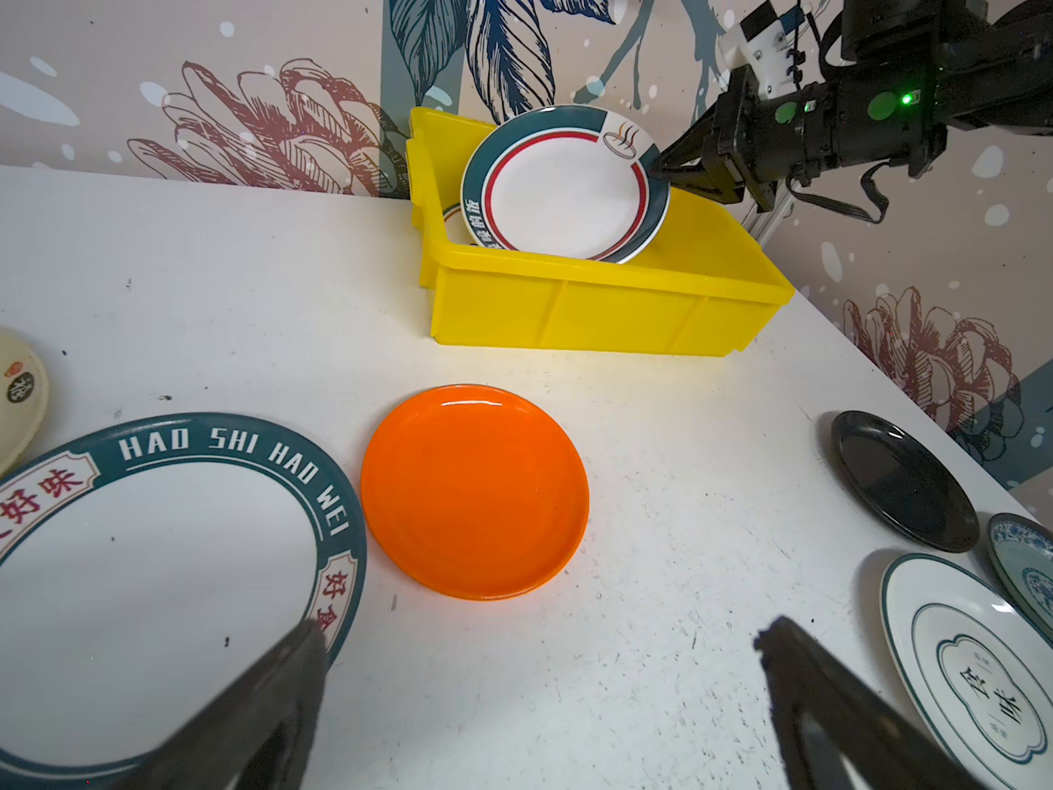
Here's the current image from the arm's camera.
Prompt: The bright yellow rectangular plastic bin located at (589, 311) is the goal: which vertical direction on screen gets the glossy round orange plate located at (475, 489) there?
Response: up

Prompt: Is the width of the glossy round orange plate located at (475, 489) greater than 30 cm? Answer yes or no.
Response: no

